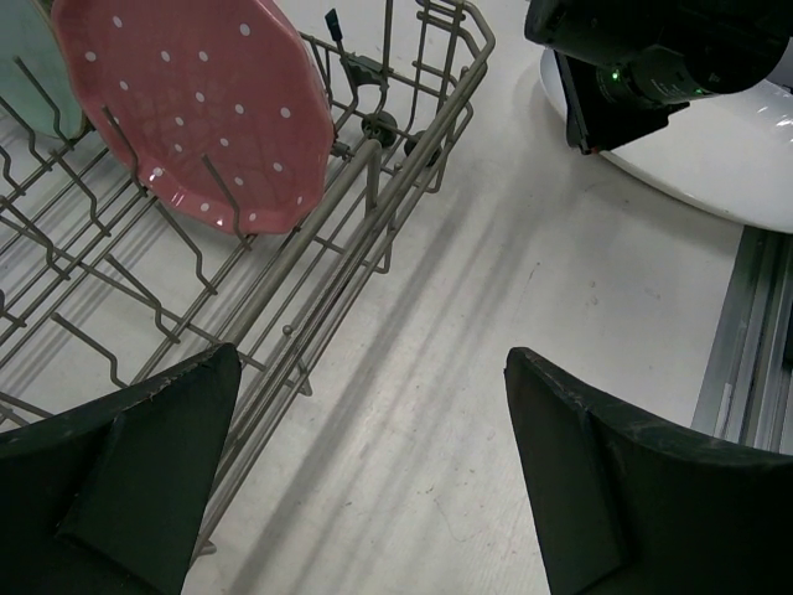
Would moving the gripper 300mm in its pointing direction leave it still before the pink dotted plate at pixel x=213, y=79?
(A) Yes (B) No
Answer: (B) No
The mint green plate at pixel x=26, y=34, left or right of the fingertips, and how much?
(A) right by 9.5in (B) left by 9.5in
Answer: (B) left by 9.5in
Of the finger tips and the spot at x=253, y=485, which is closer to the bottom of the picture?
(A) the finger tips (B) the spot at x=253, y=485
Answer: (B) the spot at x=253, y=485
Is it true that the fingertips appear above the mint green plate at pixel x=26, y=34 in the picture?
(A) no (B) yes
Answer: (A) no
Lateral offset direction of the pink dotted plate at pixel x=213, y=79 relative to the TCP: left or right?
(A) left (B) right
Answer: (A) left
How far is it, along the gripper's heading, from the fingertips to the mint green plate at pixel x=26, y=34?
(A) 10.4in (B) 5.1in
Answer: (A) 10.4in
